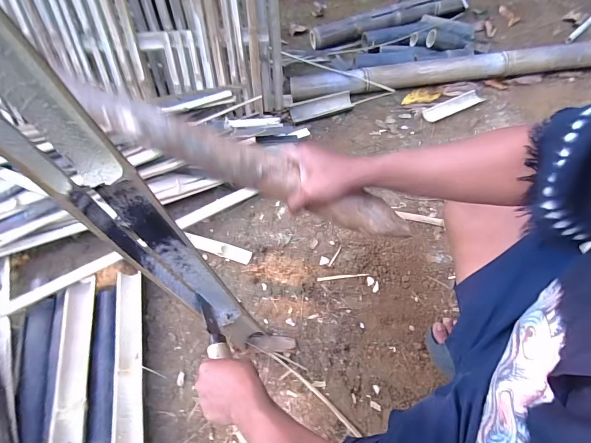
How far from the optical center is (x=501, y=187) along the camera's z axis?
0.38 metres

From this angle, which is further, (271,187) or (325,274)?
(325,274)

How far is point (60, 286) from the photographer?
83.0 cm

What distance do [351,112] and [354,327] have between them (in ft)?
2.74

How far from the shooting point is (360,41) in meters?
1.48

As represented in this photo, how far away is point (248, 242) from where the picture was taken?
940mm

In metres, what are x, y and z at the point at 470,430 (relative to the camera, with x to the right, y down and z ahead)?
(0.206, 0.246, 0.389)

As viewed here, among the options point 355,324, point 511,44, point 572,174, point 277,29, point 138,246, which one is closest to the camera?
point 572,174

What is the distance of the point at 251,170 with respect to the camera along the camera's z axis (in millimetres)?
444

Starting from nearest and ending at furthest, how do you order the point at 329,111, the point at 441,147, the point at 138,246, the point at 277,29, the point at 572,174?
1. the point at 572,174
2. the point at 441,147
3. the point at 138,246
4. the point at 277,29
5. the point at 329,111

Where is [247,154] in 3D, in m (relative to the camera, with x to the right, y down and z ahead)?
(-0.065, -0.091, 0.446)

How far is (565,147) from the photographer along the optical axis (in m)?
0.32

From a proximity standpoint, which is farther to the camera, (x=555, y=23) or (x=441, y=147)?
(x=555, y=23)

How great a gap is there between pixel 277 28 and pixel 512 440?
1.23 metres

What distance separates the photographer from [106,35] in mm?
1041

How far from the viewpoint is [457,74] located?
4.183 ft

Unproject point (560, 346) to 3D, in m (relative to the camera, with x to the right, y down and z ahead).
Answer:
(0.218, 0.103, 0.272)

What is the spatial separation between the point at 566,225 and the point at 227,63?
1012 millimetres

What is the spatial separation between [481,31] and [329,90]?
2.618 feet

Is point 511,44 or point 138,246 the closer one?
point 138,246

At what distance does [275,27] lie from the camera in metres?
1.12

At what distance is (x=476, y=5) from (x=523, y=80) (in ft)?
1.85

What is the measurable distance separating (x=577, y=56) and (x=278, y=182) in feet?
4.88
